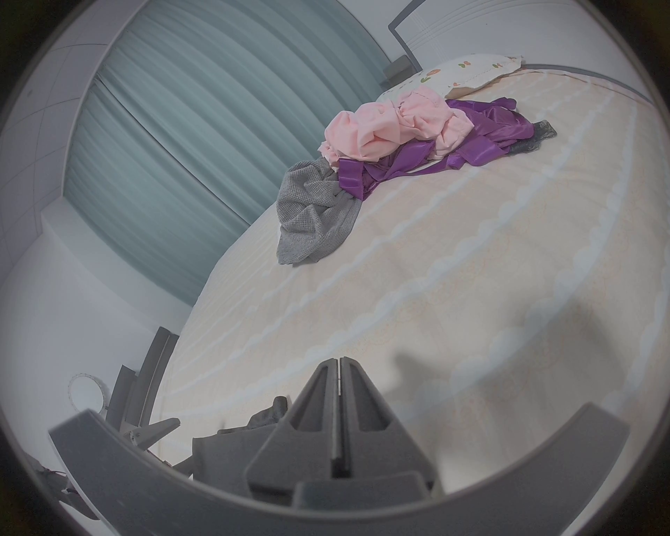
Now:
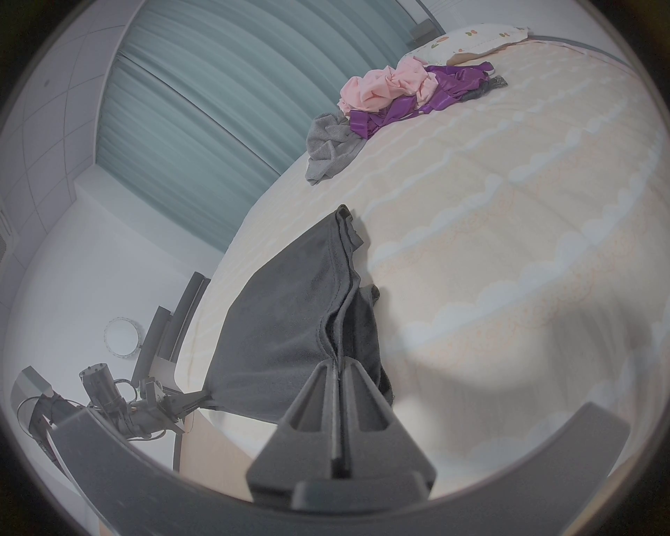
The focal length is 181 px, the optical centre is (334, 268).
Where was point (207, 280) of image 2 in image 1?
[174, 336]
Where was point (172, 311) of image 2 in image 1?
[136, 371]
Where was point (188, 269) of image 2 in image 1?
[153, 324]
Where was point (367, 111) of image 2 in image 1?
[364, 160]
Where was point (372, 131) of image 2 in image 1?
[368, 188]
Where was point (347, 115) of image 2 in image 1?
[333, 166]
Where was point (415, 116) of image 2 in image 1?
[436, 170]
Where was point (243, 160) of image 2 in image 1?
[210, 208]
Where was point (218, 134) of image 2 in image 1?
[184, 178]
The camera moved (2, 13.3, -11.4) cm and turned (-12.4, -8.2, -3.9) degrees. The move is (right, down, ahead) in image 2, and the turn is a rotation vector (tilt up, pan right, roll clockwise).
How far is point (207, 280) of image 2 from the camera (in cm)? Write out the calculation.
Match in image 1: (174, 336)
Lens distortion: too large to triangulate
Depth ≈ 216.5 cm
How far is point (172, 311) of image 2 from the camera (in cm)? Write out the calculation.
Match in image 1: (136, 371)
Lens distortion: too large to triangulate
Depth ≈ 182.1 cm
